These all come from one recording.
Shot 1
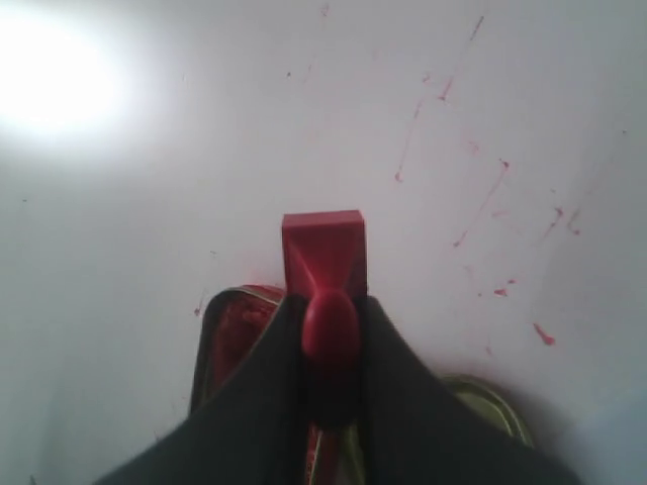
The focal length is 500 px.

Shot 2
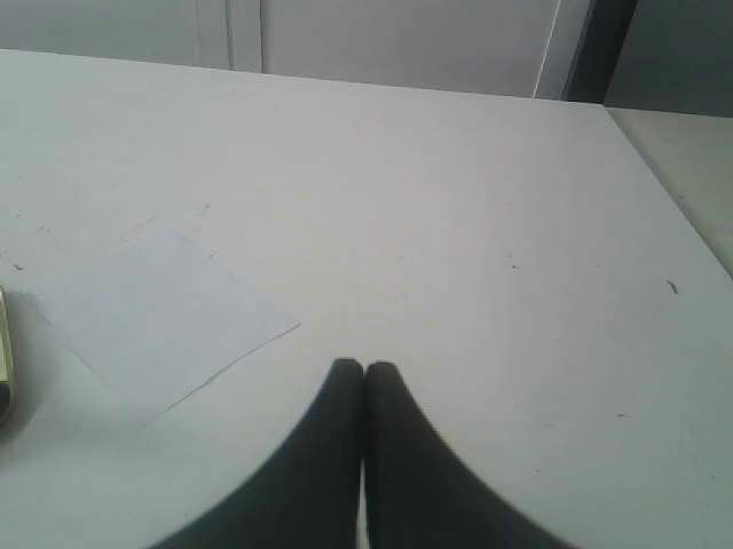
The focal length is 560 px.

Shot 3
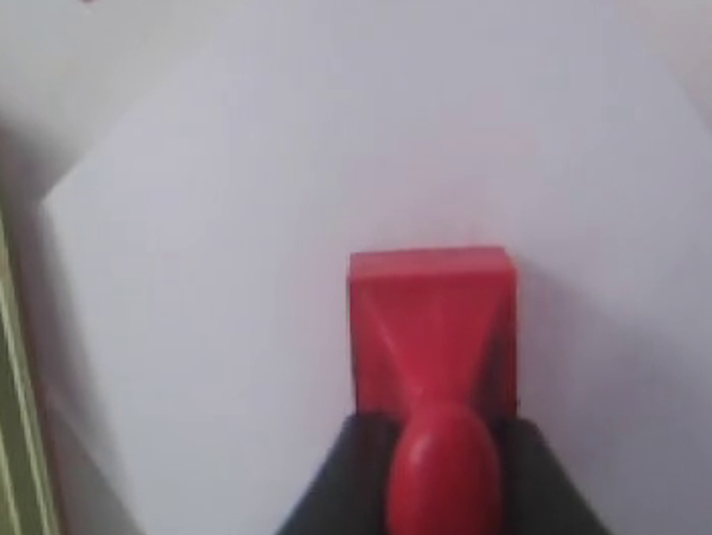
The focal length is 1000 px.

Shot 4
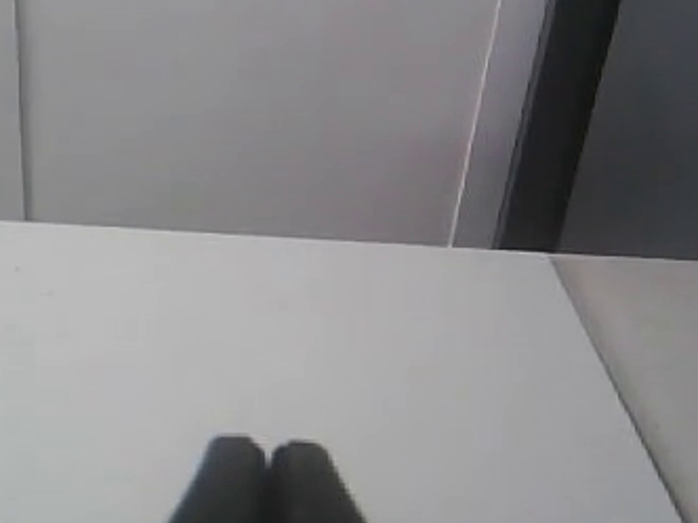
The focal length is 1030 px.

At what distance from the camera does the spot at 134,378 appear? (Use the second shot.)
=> 317 millimeters.
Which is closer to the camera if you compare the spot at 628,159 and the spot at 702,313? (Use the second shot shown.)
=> The spot at 702,313.
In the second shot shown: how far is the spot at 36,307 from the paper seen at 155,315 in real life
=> 75 millimeters.
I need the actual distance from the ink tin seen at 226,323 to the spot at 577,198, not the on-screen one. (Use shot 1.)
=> 173 millimeters.
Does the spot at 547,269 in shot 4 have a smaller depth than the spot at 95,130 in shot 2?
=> No.
